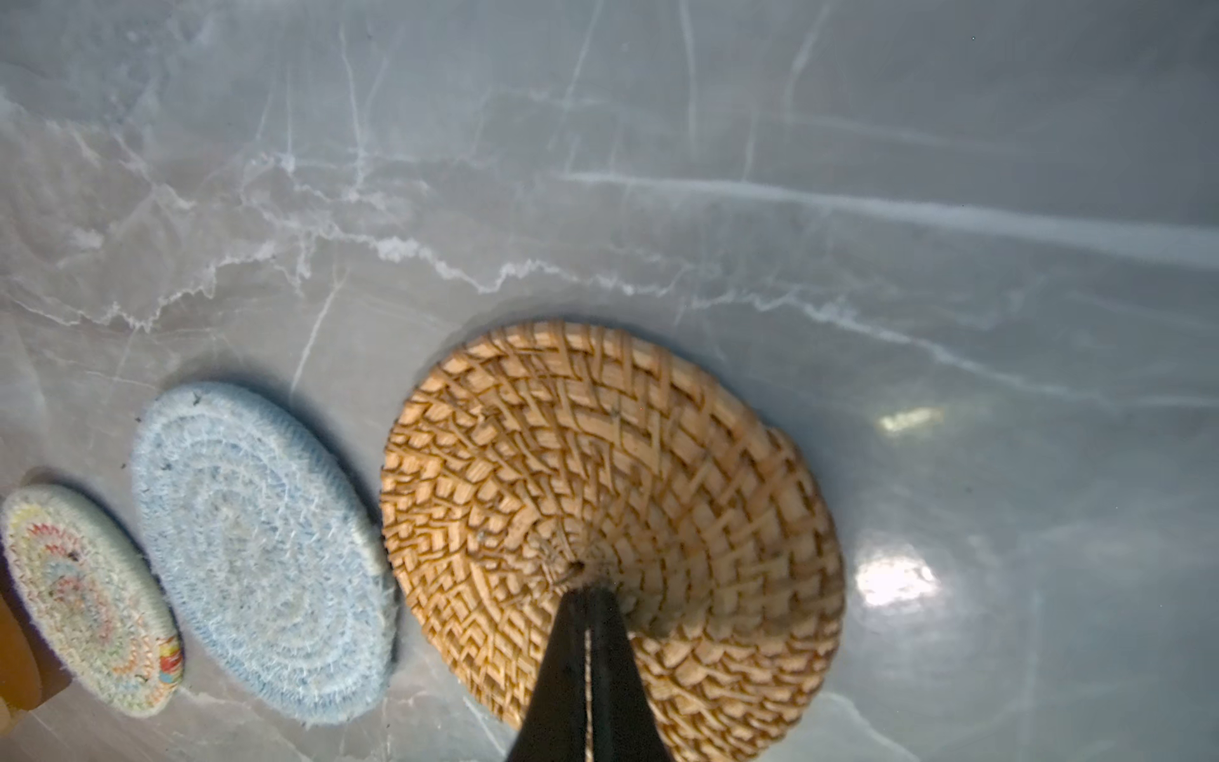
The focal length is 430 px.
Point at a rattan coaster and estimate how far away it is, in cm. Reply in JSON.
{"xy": [578, 464], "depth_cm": 8.9}
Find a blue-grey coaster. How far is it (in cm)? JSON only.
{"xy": [260, 535], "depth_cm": 12.9}
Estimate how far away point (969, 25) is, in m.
0.06
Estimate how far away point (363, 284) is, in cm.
10.1
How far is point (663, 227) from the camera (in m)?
0.08
